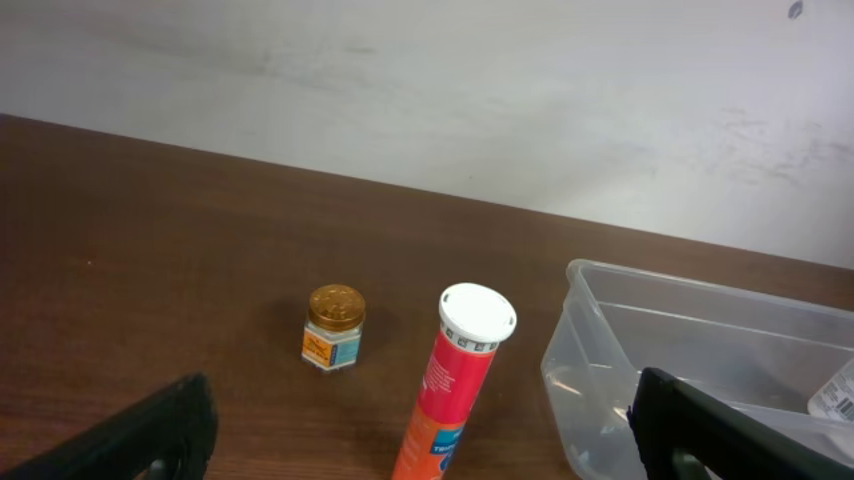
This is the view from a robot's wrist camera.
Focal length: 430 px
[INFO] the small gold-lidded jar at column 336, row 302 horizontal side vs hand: Left
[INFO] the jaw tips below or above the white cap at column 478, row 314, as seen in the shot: Below
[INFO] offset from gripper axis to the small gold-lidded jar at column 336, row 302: Left: 62 mm, down: 98 mm
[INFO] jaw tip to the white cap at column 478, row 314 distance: 88 mm
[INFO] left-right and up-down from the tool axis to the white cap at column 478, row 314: Right: 22 mm, down: 34 mm
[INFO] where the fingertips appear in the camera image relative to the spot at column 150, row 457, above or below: Above
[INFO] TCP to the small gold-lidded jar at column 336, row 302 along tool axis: 180 mm
